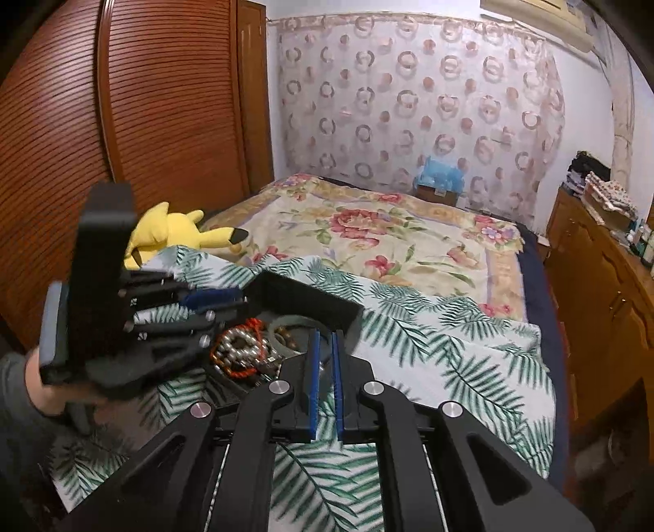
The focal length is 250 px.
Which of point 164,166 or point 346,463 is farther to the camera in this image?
point 164,166

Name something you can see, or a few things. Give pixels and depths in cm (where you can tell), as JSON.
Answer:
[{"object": "slatted wooden wardrobe", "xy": [123, 102]}, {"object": "palm-leaf cloth", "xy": [429, 348], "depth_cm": 25.9}, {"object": "yellow plush toy", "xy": [175, 229], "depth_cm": 66.0}, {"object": "box", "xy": [311, 303], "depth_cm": 27.0}, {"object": "floral bedspread", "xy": [388, 237], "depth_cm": 98.8}]

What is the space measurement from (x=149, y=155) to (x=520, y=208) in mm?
2301

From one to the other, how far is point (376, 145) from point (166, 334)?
201.5 cm

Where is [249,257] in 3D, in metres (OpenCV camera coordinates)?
(-0.272, -0.068, 0.873)

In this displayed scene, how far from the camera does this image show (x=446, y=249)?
0.917 m

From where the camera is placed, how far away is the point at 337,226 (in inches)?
41.55

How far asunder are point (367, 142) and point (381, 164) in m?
0.214

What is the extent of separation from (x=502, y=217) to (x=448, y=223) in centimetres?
95.2

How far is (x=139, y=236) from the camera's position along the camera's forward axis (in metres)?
0.584

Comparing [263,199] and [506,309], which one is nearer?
[506,309]

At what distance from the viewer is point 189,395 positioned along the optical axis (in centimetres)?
22.1

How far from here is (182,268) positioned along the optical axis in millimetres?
389

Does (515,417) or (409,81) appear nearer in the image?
(515,417)

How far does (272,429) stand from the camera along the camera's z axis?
0.065m

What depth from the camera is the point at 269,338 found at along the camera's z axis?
9.68 inches

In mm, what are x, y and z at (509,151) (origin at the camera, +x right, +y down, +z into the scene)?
(1319, -894, 1286)

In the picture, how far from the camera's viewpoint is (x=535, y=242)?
3.091ft
